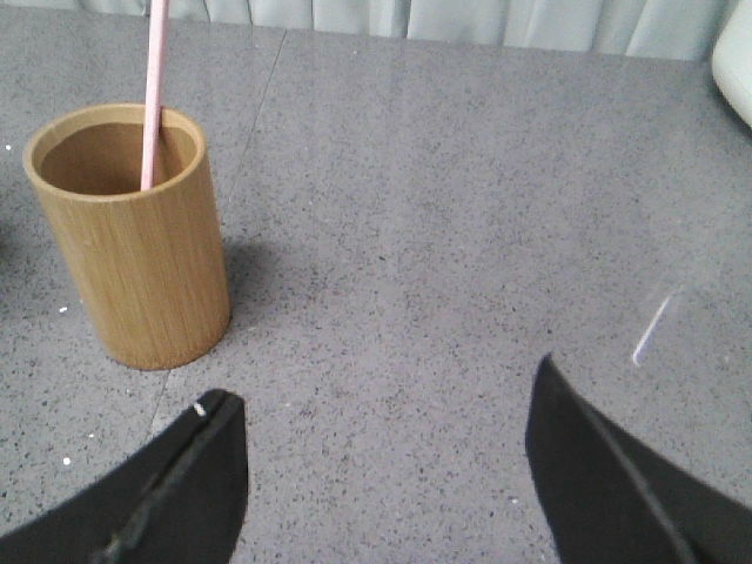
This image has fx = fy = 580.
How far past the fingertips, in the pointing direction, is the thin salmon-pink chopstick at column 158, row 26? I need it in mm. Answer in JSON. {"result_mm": 213}
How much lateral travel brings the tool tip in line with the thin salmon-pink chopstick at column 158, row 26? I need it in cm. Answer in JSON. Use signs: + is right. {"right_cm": -11.1}
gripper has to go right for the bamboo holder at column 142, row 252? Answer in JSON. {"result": false}
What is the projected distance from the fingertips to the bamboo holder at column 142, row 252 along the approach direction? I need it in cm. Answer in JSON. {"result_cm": 16.4}
